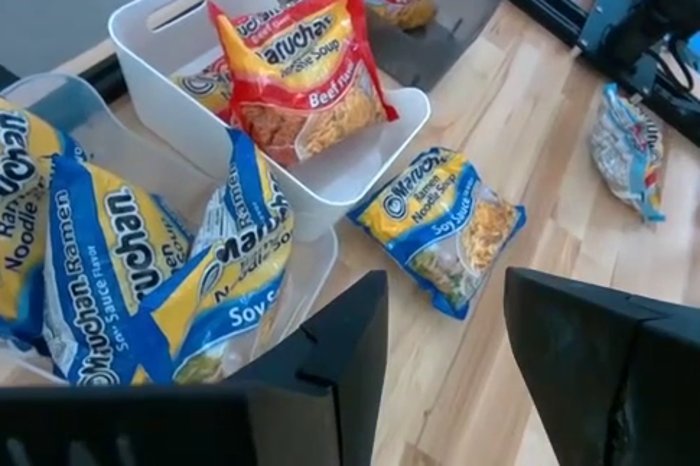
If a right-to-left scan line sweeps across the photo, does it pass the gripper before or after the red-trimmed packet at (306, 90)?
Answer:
Before
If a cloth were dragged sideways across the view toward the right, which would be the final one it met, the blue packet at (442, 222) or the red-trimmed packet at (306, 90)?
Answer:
The blue packet
